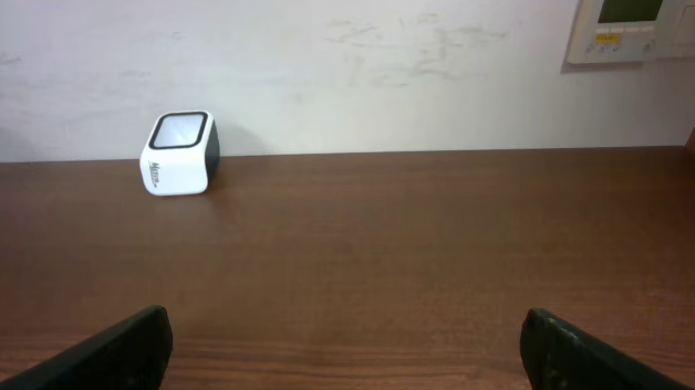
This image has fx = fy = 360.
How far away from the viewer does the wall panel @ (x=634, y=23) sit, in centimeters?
Roughly 53.0 cm
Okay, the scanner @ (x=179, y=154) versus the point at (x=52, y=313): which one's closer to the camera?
The point at (x=52, y=313)
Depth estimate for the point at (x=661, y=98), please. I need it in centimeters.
Roughly 59.2 cm
